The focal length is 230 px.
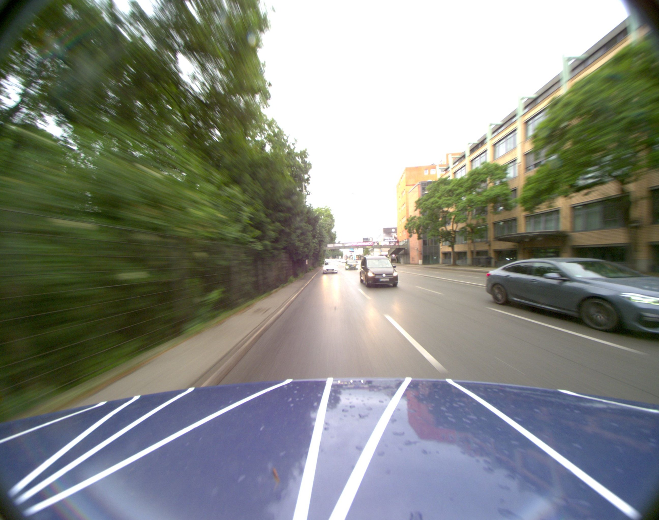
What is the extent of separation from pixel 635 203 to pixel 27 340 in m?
33.2

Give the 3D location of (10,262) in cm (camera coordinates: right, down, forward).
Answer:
(-352, 0, 254)

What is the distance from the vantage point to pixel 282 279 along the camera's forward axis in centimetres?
1333

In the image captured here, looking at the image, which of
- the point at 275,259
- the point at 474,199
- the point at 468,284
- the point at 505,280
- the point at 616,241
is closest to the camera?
the point at 505,280

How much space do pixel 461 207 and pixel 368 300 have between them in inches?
1130

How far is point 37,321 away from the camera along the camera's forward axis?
3.10 meters

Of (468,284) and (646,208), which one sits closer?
(468,284)

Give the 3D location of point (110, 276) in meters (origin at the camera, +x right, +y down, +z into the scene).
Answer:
(-3.69, 0.24, 3.89)

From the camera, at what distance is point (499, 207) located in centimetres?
3553

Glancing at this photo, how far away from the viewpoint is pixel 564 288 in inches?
210

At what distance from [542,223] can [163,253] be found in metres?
37.7

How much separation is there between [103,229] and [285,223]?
7329 millimetres

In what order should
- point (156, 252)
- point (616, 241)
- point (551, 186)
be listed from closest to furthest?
point (156, 252) < point (551, 186) < point (616, 241)

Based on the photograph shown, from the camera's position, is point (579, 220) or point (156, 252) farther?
point (579, 220)

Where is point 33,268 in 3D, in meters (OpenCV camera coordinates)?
(-3.38, 0.06, 2.63)

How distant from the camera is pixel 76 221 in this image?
3653 mm

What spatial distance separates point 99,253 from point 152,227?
3.91 ft

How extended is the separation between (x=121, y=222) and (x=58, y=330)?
178 cm

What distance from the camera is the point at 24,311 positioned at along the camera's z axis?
2782mm

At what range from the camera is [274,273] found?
1168cm

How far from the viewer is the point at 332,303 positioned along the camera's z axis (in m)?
9.02

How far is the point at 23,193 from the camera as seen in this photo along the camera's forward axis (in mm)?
3337
